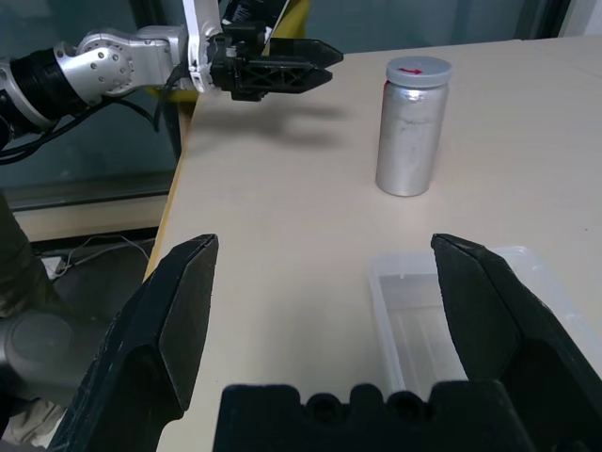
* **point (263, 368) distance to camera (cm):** 22
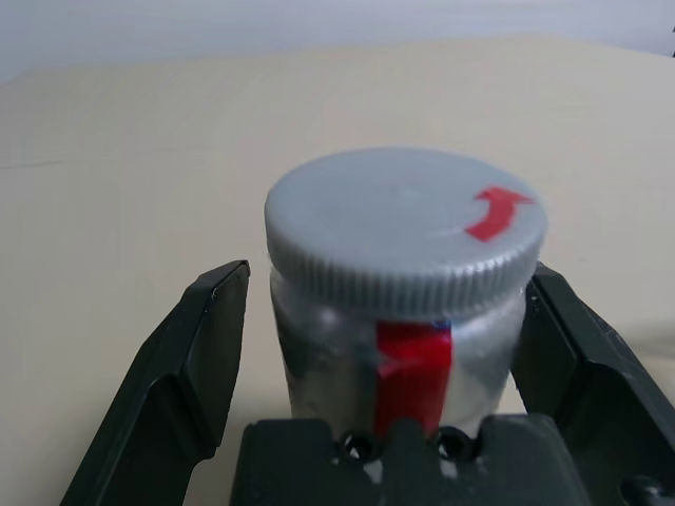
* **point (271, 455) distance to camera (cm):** 6
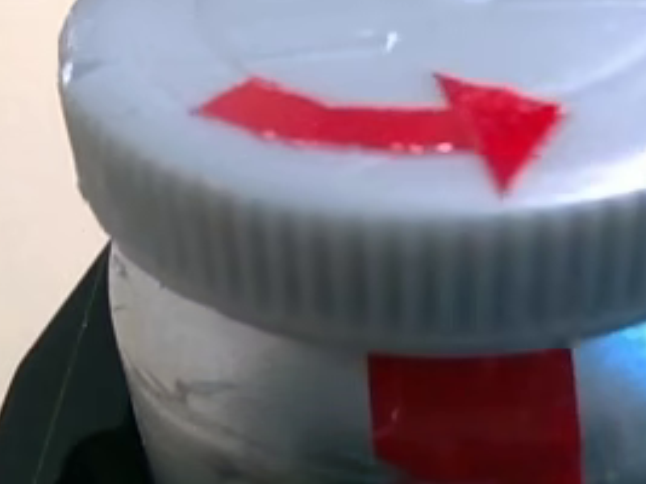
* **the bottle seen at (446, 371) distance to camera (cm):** 7
